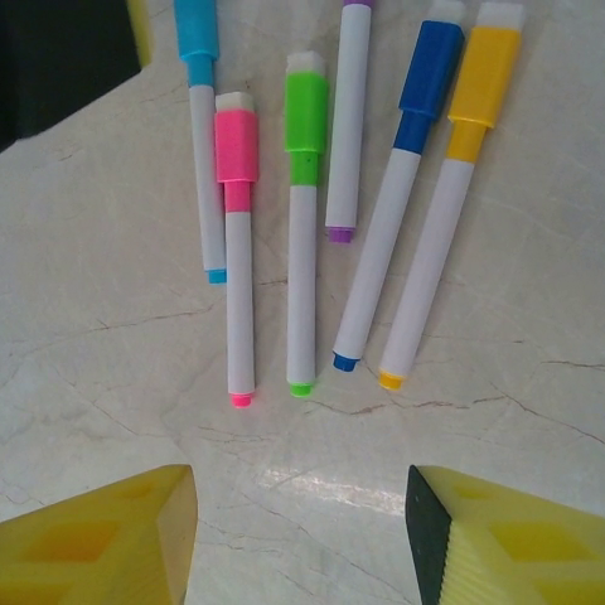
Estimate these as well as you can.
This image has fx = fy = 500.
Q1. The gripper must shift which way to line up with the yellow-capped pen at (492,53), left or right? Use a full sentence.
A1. Horizontally, the yellow-capped pen at (492,53) is offset from the gripper to the right.

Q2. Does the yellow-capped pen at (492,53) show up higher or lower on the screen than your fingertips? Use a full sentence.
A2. The yellow-capped pen at (492,53) is higher in the photo.

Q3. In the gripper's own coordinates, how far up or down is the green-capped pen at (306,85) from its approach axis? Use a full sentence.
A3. The up/down move of the end effector in its own frame that lines it up with the green-capped pen at (306,85) is 6.6 cm up.

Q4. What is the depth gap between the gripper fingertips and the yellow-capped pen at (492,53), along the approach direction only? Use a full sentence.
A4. The approach-axis offset between the TCP and the yellow-capped pen at (492,53) is 8.1 cm.

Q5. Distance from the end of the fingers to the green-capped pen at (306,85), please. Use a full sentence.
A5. From the fingertips, the distance to the green-capped pen at (306,85) comes to 12.2 cm.

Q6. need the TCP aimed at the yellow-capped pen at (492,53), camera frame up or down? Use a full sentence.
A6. In my own camera frame, to point at the yellow-capped pen at (492,53) I have to go up.

